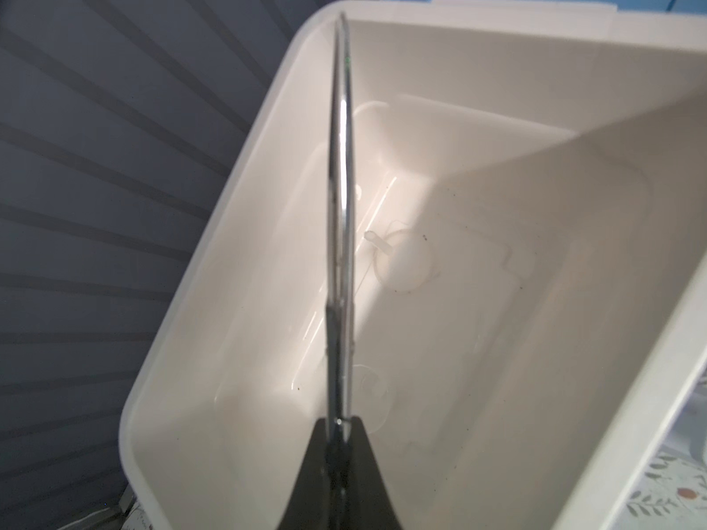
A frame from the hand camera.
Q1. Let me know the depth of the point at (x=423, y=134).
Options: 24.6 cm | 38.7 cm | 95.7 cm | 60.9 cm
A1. 24.6 cm

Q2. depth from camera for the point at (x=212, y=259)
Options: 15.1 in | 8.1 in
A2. 8.1 in

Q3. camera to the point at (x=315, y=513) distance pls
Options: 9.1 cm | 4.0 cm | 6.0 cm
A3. 6.0 cm

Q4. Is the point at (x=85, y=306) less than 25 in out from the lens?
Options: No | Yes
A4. Yes

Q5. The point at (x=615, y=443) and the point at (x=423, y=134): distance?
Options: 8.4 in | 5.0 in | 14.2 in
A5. 8.4 in

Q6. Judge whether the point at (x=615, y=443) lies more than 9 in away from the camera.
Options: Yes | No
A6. No

